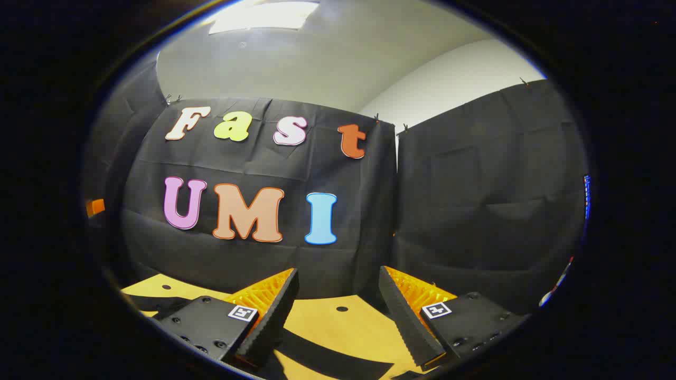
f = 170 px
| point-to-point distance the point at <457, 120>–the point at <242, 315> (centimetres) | 152.0 |
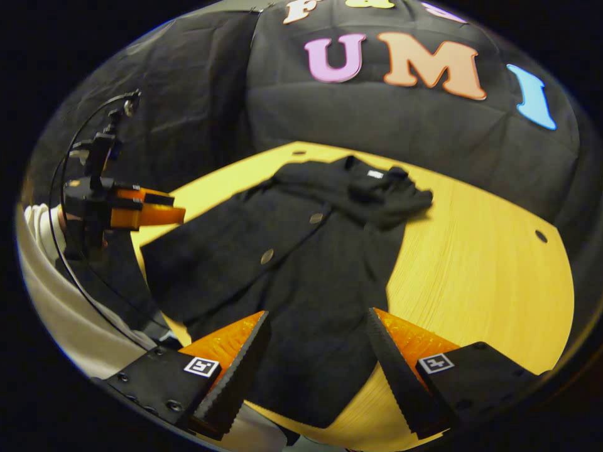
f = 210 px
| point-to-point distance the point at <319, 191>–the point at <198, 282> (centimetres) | 28.0 |
